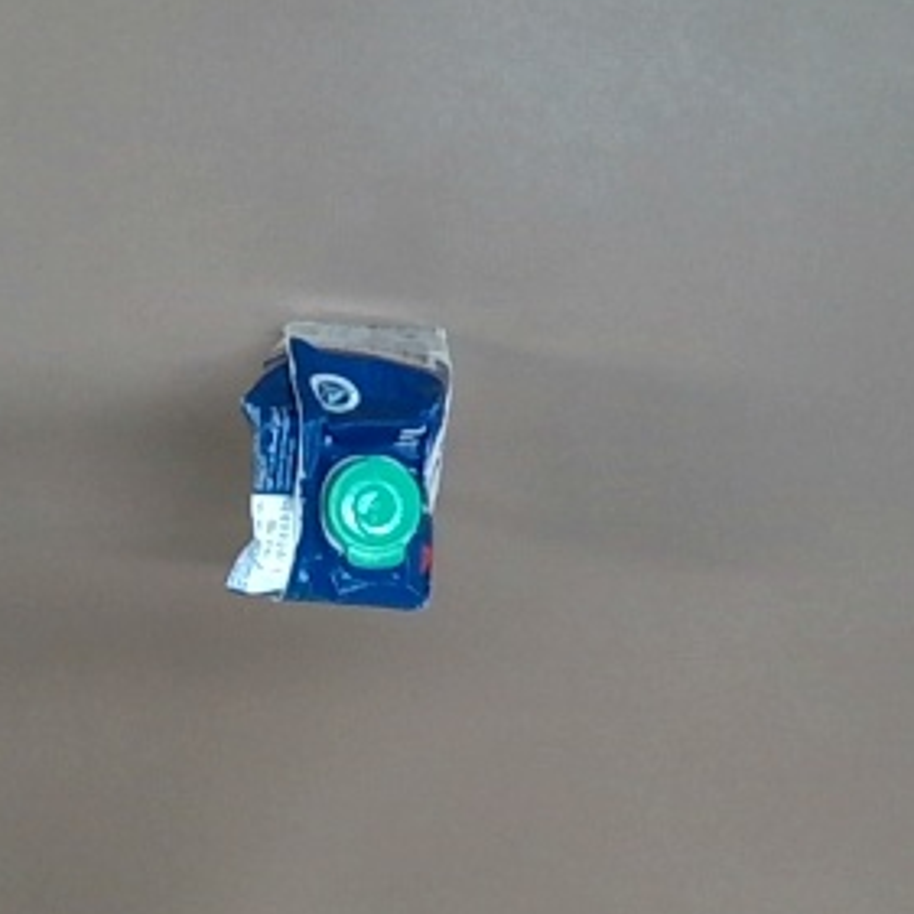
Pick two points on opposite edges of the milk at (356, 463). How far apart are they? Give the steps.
Actual size ≈ 5.9 cm
Endpoints: (256, 455), (438, 471)
Size in pixels = sqrt((438 - 256)^2 + (471 - 455)^2) = 183 px
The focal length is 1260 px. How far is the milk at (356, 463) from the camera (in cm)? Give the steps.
Distance = focal length * actual size / size in pixels = 1260 * 5.9 / 183 = 40.6 cm
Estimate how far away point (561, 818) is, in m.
0.642
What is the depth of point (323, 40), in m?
0.558
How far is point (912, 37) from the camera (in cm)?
55.2
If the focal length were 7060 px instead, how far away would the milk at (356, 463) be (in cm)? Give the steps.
Distance = focal length * actual size / size in pixels = 7060 * 5.9 / 183 = 227.6 cm
